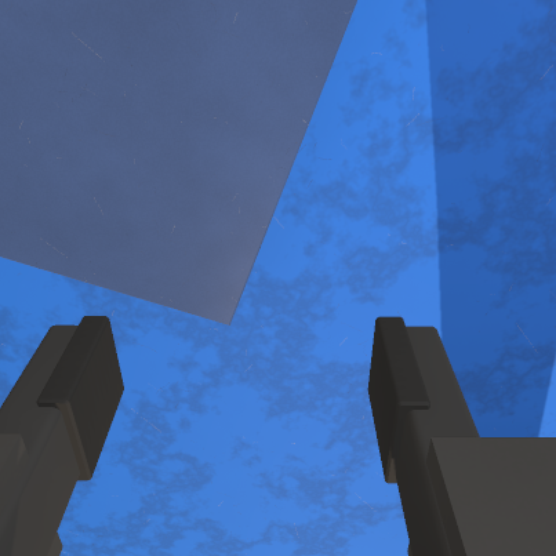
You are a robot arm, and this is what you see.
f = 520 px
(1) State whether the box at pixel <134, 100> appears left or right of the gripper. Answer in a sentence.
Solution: To reach the box at pixel <134, 100>, the hand has to go left.
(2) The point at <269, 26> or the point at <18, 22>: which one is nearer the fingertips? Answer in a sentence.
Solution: Measured against the point at <269, 26> and the point at <18, 22>, the gripper tips sit closer to the point at <269, 26>.
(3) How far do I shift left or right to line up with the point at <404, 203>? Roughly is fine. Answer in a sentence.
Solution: Lining my fingers up with the point at <404, 203> takes a sideways move of 69 mm to the right.
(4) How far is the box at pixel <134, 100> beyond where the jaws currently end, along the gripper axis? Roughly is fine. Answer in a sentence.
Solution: In the pointing direction, the distance still to close between the jaws and the box at pixel <134, 100> is 96 mm.
